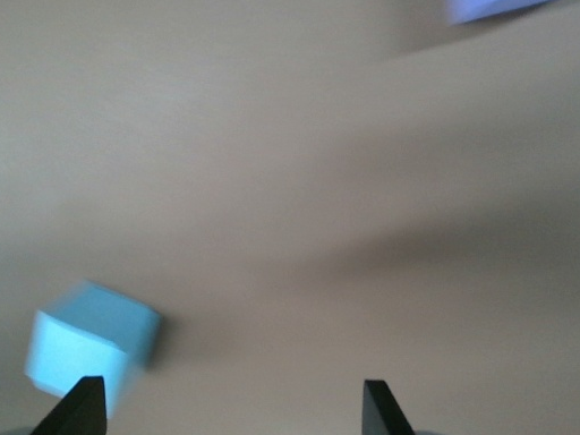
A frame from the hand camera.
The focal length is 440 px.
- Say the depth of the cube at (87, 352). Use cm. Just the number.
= 29.1
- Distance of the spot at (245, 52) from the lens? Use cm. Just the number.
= 29.2
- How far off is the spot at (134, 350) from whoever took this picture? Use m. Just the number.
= 0.312
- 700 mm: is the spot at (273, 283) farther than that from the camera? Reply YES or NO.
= NO
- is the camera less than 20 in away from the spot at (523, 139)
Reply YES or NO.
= YES
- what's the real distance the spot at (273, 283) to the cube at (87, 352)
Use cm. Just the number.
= 13.9
